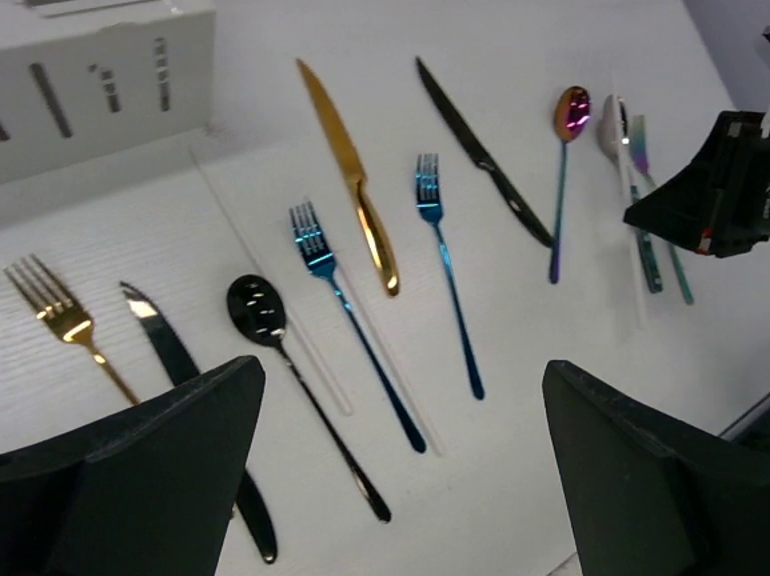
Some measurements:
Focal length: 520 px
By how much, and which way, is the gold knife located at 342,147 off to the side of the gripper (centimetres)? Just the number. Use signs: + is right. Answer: -6.2
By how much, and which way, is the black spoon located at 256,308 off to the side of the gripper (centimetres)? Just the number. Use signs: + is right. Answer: -11.0
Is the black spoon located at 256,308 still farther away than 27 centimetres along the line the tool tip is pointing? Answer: No.
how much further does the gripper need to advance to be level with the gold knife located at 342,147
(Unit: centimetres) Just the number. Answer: 29.6
